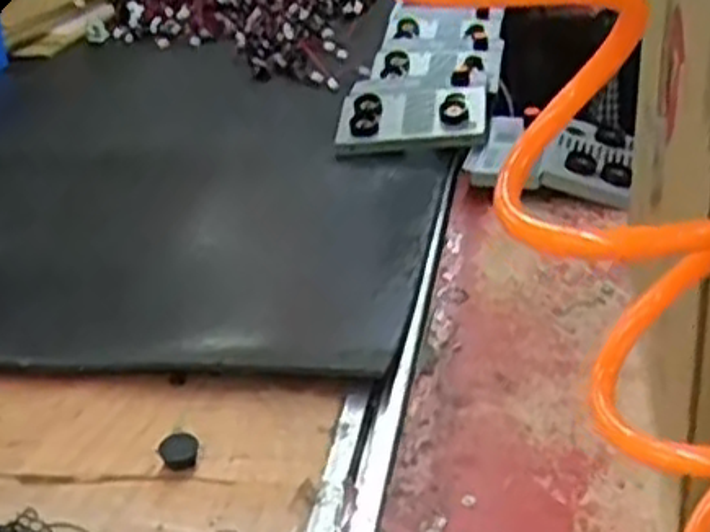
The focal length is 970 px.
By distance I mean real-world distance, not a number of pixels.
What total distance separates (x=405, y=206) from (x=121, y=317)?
0.246 meters

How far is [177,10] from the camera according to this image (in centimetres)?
131.8

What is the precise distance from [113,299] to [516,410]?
0.312 m

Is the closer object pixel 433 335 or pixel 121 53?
pixel 433 335

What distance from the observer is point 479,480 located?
572 mm

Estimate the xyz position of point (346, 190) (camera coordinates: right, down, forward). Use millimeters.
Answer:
(-7, -66, 845)

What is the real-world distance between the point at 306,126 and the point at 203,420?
0.523 metres

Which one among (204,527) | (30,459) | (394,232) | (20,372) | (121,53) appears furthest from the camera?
(121,53)

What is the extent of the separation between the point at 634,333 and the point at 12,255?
2.086ft

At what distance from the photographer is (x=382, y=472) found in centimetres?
57.5

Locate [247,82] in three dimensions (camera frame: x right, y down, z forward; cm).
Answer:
(-12.9, -22.0, 117.3)

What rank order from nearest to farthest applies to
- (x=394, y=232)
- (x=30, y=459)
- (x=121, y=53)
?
(x=30, y=459), (x=394, y=232), (x=121, y=53)

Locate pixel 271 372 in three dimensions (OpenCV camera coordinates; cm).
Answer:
(-5.6, 7.2, 65.6)

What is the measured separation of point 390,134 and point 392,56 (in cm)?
17.0

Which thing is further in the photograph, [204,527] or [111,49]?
[111,49]

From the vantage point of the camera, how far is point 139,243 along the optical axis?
2.660 ft

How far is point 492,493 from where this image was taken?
1.850 feet

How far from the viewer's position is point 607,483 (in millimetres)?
563

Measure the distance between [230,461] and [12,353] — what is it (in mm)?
208

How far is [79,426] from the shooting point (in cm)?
63.5

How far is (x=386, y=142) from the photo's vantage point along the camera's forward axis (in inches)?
36.02

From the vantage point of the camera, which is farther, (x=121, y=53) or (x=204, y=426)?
(x=121, y=53)

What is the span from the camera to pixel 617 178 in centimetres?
83.1
